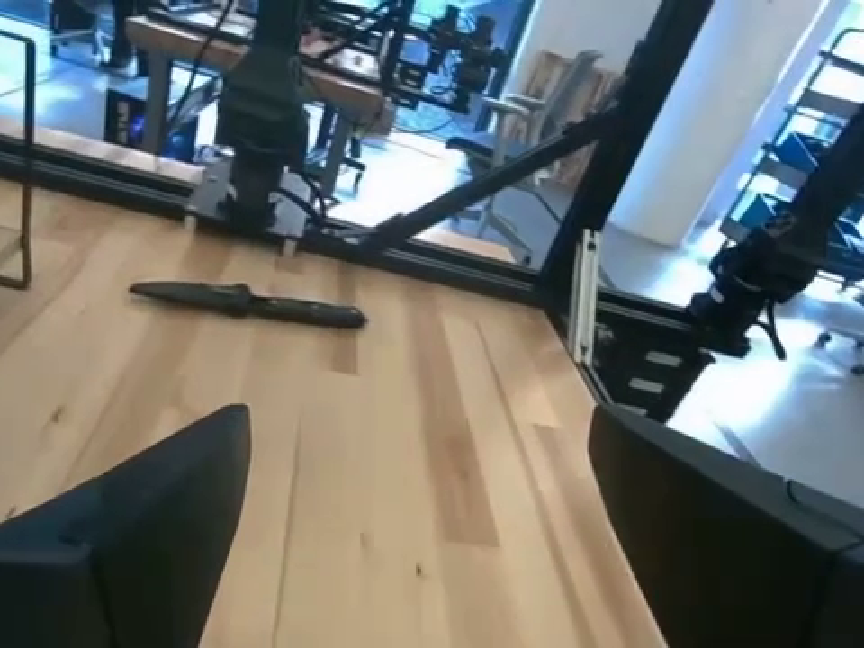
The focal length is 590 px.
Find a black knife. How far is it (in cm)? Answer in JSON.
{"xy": [227, 299], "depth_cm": 49.7}
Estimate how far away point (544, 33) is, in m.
3.67
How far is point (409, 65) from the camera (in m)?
2.23
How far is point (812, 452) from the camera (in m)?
2.37
